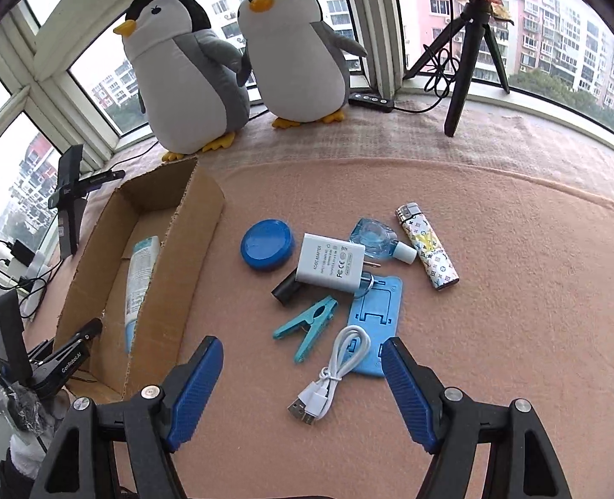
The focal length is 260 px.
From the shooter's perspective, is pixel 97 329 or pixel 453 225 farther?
pixel 97 329

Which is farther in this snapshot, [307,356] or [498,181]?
[498,181]

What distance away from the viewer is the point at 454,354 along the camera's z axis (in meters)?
0.158

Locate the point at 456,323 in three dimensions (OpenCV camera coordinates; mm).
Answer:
(114, 54, 169)

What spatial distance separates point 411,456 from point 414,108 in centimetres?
39.8

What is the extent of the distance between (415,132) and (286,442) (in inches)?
14.00

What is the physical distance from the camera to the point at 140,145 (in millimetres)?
504

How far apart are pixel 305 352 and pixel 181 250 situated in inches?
5.39

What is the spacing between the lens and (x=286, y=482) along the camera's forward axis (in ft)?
0.445

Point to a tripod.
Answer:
[469, 57]

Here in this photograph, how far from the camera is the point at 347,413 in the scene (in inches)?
6.18

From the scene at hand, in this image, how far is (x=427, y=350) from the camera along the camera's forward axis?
0.166 metres

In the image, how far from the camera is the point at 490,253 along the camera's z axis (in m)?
0.188

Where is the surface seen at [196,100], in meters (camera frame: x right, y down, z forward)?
(-0.155, -0.217, 0.307)

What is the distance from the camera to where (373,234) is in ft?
0.685

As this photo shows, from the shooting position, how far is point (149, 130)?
49.3 centimetres

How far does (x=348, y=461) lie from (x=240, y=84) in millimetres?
446

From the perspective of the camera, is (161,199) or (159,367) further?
(161,199)
